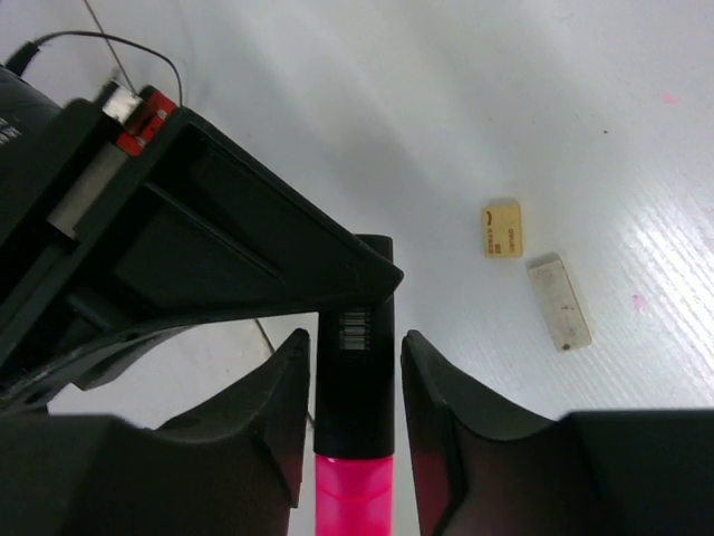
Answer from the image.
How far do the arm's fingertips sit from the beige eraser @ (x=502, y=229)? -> About 15.8 cm straight-line.
